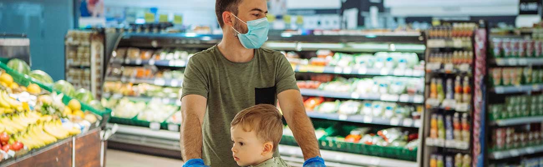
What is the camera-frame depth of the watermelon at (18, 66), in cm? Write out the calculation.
Edge pixels: (8, 60), (30, 71)
Actual span across the view ≈ 20.9 cm
Span in pixels = √((30 - 8)² + (71 - 60)²) = 25 px
Focal length ≈ 500 px
Distance from the camera = focal length · actual span / span in pixels = 500 · 20.9 / 25 = 418.0 cm
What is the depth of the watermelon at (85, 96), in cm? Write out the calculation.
Edge pixels: (76, 90), (91, 100)
Actual span across the view ≈ 16.7 cm
Span in pixels = √((91 - 76)² + (100 - 90)²) = 18 px
Distance from the camera = focal length · actual span / span in pixels = 500 · 16.7 / 18 = 463.9 cm
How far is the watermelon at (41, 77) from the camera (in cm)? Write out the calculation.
Edge pixels: (30, 71), (53, 82)
Actual span across the view ≈ 22.2 cm
Span in pixels = √((53 - 30)² + (82 - 71)²) = 25 px
Distance from the camera = focal length · actual span / span in pixels = 500 · 22.2 / 25 = 444.0 cm
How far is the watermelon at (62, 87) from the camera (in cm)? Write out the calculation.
Edge pixels: (53, 82), (74, 94)
Actual span across the view ≈ 20.6 cm
Span in pixels = √((74 - 53)² + (94 - 82)²) = 24 px
Distance from the camera = focal length · actual span / span in pixels = 500 · 20.6 / 24 = 429.2 cm
